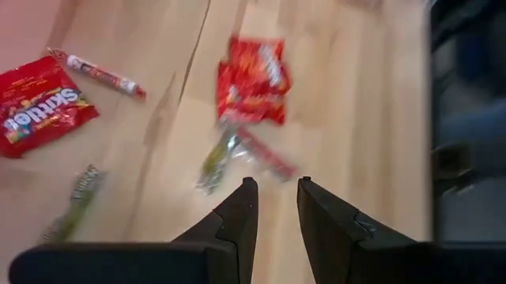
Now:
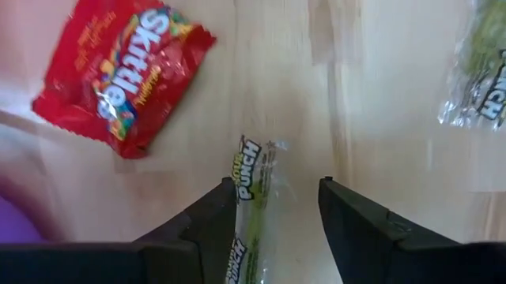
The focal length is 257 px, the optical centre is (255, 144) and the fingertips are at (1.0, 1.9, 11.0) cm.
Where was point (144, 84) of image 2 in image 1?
[46, 120]
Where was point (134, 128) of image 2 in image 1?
[24, 140]
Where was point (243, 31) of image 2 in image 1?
[115, 117]
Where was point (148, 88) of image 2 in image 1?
[47, 123]
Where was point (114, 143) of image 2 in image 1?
[3, 144]
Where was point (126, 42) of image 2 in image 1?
[46, 97]
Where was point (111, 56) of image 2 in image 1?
[31, 99]
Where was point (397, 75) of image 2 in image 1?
[177, 164]
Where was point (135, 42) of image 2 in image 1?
[52, 99]
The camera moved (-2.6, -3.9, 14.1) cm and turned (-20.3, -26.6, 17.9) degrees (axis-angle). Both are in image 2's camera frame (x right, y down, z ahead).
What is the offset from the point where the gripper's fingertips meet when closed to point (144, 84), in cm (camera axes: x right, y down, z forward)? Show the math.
Match in image 1: (46, 120)
Lens distortion: small, but there's too little parallax to triangulate reliably
Depth ≈ 11.6 cm
Right of the camera = (x - centre x) × depth / focal length = (144 - 255) × 11.6 / 257 = -5.0 cm
Down from the camera = (y - centre y) × depth / focal length = (84 - 144) × 11.6 / 257 = -2.7 cm
From the fingertips = (right, down, depth) - fingertips = (-5.0, -2.7, 11.6) - (1.0, 1.9, 11.0) = (-6.0, -4.6, 0.6) cm
If I closed now, would that point be between the fingertips? no
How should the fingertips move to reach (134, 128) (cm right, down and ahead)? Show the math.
Match in image 1: (24, 140)
Lens distortion: too large to triangulate
Depth ≈ 12.0 cm
Right of the camera = (x - centre x) × depth / focal length = (134 - 255) × 12.0 / 257 = -5.6 cm
Down from the camera = (y - centre y) × depth / focal length = (128 - 144) × 12.0 / 257 = -0.7 cm
From the fingertips = (right, down, depth) - fingertips = (-5.6, -0.7, 12.0) - (1.0, 1.9, 11.0) = (-6.6, -2.6, 1.0) cm
If I closed now, would that point be between the fingertips? no
